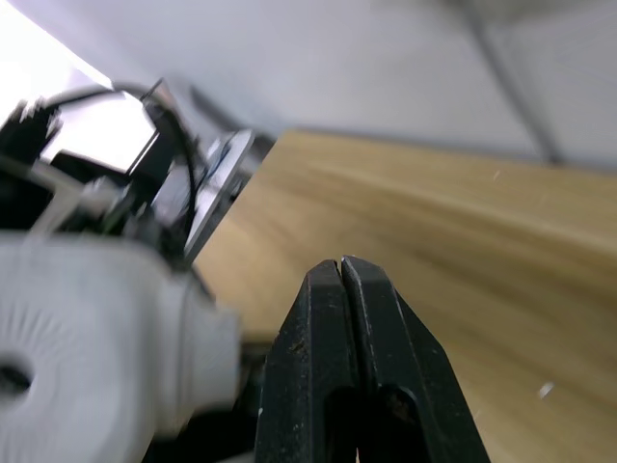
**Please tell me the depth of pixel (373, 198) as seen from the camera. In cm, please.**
41.6 cm

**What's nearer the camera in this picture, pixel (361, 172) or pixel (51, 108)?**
Pixel (51, 108)

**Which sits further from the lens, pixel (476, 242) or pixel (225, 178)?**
Pixel (225, 178)

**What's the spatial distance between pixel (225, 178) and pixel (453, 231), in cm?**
61.3 cm

